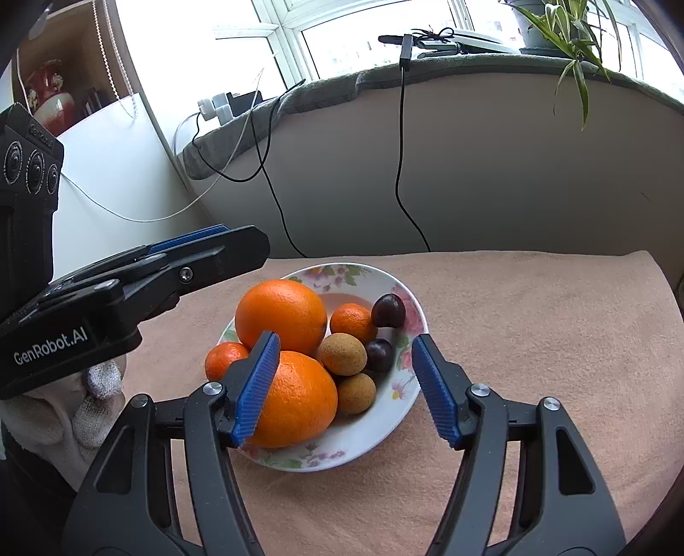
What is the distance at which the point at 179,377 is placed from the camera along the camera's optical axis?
9.27 inches

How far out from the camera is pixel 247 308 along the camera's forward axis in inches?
7.34

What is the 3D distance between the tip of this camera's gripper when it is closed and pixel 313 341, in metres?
0.062

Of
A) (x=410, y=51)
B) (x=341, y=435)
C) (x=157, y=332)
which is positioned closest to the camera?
(x=341, y=435)

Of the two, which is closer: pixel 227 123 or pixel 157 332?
pixel 157 332

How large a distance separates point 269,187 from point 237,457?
0.410m

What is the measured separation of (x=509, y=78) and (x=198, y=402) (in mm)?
391

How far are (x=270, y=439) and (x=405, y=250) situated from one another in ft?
1.210

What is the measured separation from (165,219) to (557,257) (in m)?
0.689

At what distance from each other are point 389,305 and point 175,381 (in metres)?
0.250

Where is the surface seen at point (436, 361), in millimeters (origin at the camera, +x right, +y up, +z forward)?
(35, -35, 91)

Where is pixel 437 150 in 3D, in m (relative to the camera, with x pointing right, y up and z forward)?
(0.124, 0.157, 0.305)

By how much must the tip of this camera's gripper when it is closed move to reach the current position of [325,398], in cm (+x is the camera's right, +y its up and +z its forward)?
(-1.1, -3.2, 0.0)

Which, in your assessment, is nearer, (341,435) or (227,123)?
(341,435)

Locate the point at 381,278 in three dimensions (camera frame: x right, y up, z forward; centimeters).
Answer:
(3.1, -0.7, 21.3)

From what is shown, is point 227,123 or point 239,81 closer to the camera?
point 227,123

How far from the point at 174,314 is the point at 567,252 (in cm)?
63.1

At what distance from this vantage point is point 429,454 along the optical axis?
12.7 centimetres

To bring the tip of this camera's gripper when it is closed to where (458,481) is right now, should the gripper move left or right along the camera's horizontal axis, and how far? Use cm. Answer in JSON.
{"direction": "right", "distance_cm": 2.8}

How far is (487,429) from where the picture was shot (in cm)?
5.5

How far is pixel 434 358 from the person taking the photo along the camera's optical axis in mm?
93

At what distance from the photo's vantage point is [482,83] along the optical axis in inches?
8.85

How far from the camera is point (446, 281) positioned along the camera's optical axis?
227 mm

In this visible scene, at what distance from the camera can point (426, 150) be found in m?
0.311

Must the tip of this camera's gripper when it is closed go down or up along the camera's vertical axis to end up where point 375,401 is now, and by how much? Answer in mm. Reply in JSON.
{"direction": "down", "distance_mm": 47}

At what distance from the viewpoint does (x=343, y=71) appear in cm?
91.4

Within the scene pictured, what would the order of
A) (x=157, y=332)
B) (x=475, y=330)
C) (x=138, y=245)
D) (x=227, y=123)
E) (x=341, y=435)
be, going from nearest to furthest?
1. (x=341, y=435)
2. (x=475, y=330)
3. (x=157, y=332)
4. (x=227, y=123)
5. (x=138, y=245)
